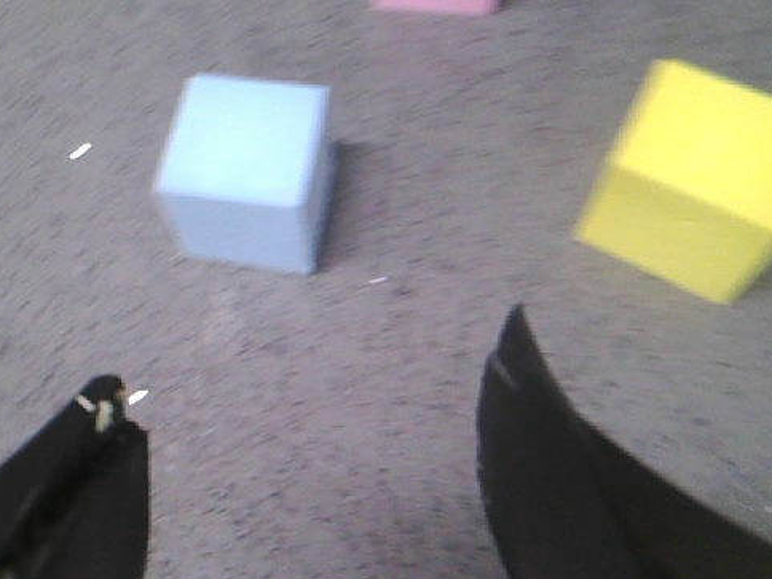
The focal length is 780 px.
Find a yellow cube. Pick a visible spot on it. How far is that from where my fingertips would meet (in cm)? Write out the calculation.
Where the fingertips would meet: at (310, 426), depth: about 11.7 cm
Yellow cube: at (702, 181), depth: about 28.8 cm
Forward = object depth - fingertip depth = 28.8 - 11.7 = 17.1 cm
Right of the fingertips: about 14.7 cm
Down from the fingertips: about -4.3 cm
Distance = sqrt(forward^2 + right^2 + down^2) = sqrt(17.1^2 + 14.7^2 + (-4.3)^2) = 23.0 cm
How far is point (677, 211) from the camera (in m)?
0.297
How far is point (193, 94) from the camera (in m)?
0.330
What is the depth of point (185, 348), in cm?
33.3
